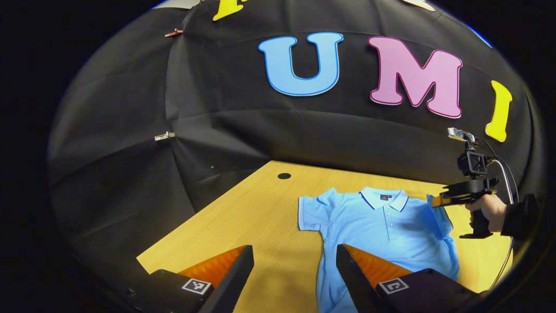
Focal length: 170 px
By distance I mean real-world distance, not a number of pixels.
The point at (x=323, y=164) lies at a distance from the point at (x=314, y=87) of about 352 mm.
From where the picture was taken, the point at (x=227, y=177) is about 793 mm away.
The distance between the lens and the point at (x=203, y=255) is 282 mm.
